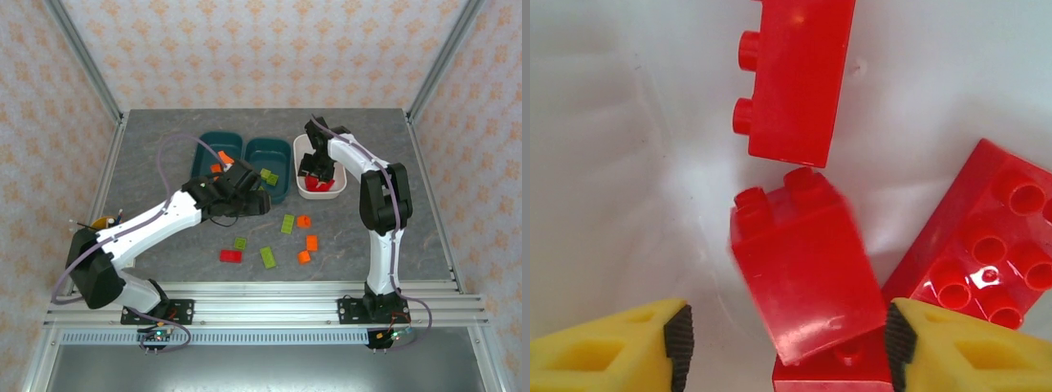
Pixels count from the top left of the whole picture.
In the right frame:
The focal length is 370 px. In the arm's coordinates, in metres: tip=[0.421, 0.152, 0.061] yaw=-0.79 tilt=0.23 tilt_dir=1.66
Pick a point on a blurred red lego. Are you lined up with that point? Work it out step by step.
Blurred red lego: pixel (802, 274)
Spot straight below the gripper: (793, 297)
Gap right in the image ≈ 0.003 m
Gap up in the image ≈ 0.006 m
Image right, in the arm's axes = (cos(yaw), sin(yaw)) = (cos(-0.79), sin(-0.79)) = (0.704, -0.710)
Image up, in the arm's axes = (-sin(yaw), cos(yaw)) = (0.710, 0.704)
Move = gap right * image right + gap up * image up = 0.003 * (0.704, -0.710) + 0.006 * (0.710, 0.704) = (0.006, 0.002) m
Target = tip + move = (0.421, 0.152) + (0.006, 0.002) = (0.427, 0.154) m
Length of the move = sqrt(0.006^2 + 0.002^2) = 0.006 m
Lined up (within 0.02 m)? 0.006 < 0.02, so yes
